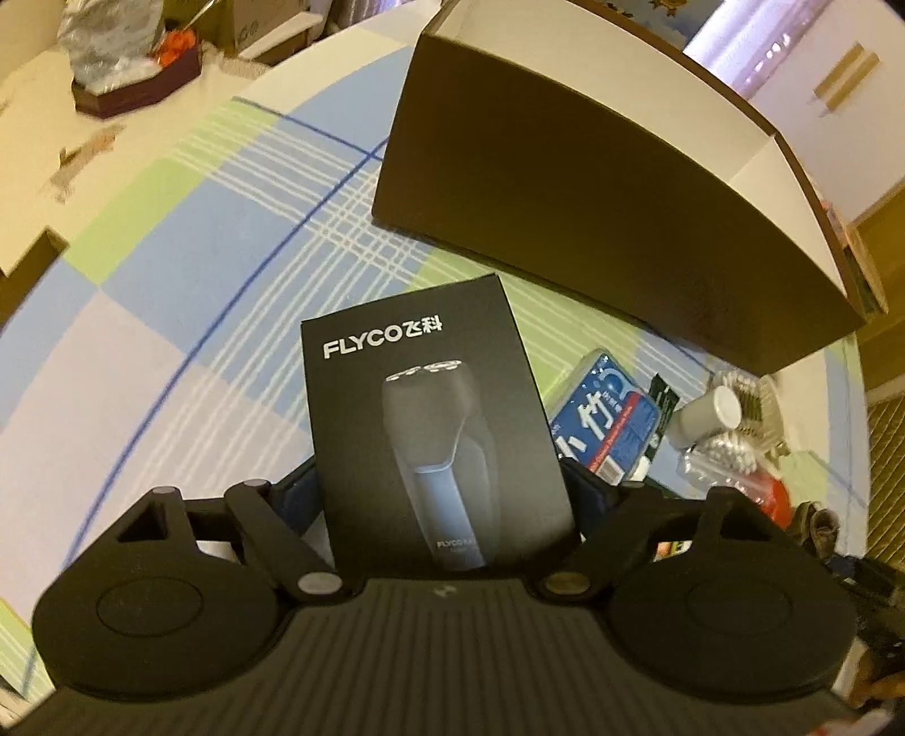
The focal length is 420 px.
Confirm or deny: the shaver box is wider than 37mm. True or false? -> true
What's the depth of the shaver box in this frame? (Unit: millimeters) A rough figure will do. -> 115mm
